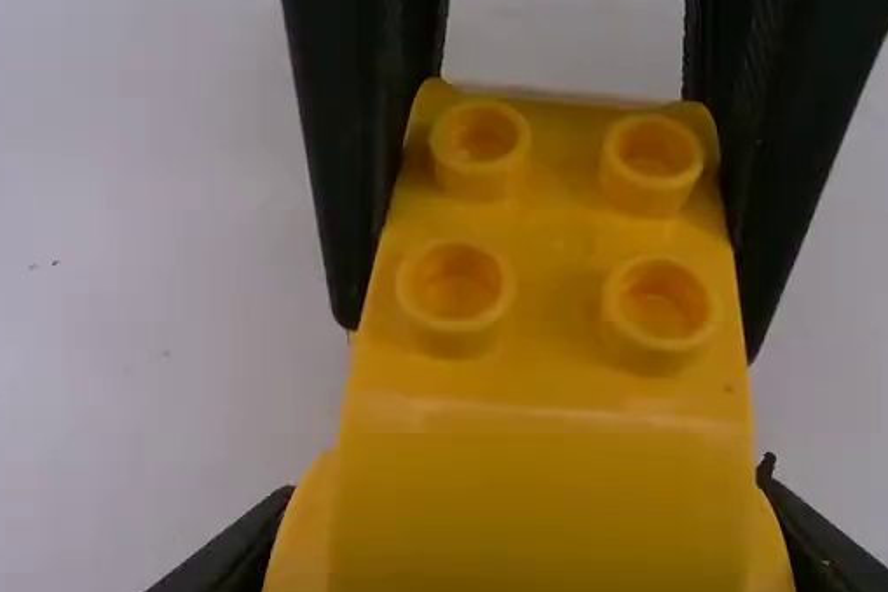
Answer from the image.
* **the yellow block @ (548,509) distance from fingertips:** 4.5 cm
